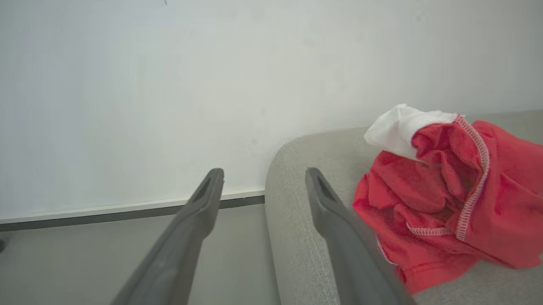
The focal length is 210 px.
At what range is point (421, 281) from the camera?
0.164 m

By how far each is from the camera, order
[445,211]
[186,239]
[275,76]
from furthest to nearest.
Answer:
1. [275,76]
2. [445,211]
3. [186,239]

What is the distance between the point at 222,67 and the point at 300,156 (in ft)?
0.904

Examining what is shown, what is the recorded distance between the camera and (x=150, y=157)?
1.859 feet

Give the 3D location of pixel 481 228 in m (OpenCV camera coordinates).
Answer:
(0.155, 0.045, 0.144)

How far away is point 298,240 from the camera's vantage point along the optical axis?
273mm

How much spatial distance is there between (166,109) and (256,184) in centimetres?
32.7

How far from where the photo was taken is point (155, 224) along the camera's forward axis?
0.660 m

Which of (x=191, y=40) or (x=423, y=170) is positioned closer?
(x=423, y=170)

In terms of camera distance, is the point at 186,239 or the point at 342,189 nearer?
the point at 186,239

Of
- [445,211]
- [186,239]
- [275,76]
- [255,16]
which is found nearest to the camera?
[186,239]

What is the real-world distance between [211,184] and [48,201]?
2.841ft

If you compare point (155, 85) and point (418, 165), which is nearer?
point (418, 165)

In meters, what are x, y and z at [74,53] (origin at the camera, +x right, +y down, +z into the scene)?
(-0.418, -0.242, 0.410)

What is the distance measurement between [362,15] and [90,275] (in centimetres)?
92.8

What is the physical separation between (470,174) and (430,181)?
3.0 cm

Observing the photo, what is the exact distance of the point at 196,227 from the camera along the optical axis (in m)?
0.077

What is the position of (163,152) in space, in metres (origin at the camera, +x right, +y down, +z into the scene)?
(-0.297, -0.041, 0.562)

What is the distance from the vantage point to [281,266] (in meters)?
0.308

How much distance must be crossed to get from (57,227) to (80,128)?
417mm

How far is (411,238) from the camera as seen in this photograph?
0.623ft

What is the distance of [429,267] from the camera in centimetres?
16.6

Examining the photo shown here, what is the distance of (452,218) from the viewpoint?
0.540ft
